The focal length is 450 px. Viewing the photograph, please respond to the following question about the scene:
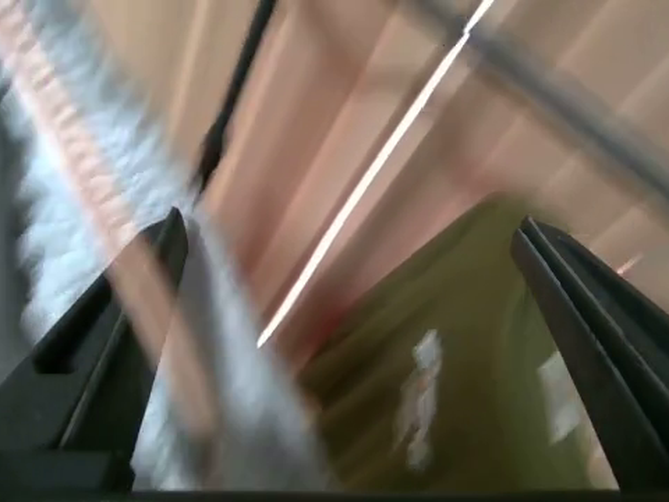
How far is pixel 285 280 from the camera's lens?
859 millimetres

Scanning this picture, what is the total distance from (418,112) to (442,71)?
0.055 metres

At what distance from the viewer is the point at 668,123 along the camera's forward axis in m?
0.430

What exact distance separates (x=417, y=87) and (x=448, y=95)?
0.040 meters

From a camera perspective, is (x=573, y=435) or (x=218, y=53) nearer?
(x=573, y=435)

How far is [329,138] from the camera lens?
0.640 m

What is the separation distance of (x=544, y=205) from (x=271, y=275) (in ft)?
1.663

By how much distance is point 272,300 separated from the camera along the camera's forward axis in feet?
2.963

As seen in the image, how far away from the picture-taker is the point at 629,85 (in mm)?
434

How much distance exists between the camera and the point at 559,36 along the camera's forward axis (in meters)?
0.443

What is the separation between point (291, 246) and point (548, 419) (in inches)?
20.64

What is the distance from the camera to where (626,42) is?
41.9cm

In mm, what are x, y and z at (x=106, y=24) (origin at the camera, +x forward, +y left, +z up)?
(777, 399, 398)

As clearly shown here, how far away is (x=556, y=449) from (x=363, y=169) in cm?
42.0

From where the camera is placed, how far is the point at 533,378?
381mm

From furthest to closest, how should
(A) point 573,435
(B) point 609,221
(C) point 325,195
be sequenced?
(C) point 325,195 → (B) point 609,221 → (A) point 573,435

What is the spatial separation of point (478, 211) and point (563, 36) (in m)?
0.213

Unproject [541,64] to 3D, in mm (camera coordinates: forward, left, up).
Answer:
(465, -211, 189)

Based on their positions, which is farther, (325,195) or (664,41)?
(325,195)

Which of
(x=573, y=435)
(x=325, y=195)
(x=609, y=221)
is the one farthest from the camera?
(x=325, y=195)

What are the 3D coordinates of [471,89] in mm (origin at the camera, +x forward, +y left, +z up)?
(511, -154, 180)

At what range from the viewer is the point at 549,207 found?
526 millimetres
